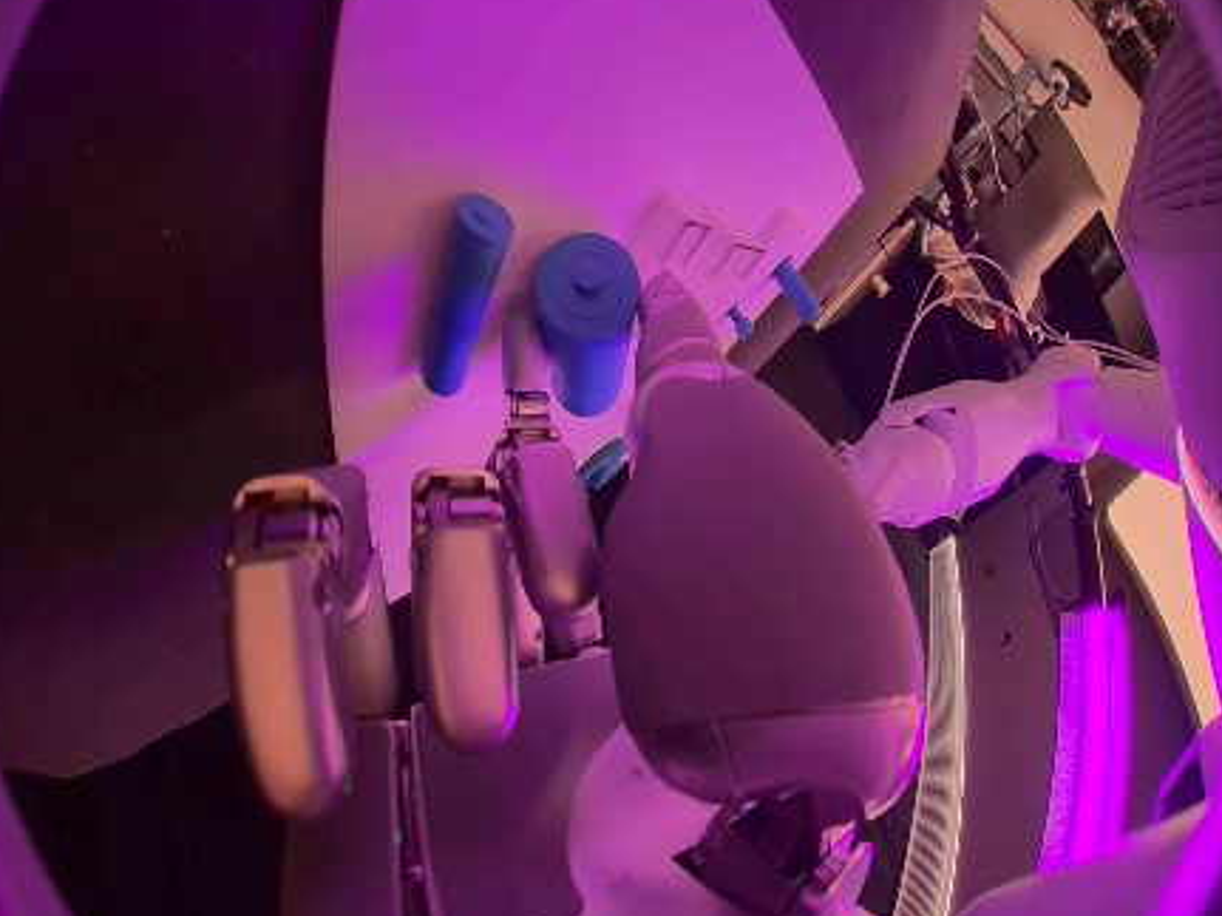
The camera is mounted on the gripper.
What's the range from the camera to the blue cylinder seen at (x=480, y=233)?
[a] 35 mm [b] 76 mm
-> [b]
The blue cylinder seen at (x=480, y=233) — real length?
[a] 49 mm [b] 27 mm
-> [a]
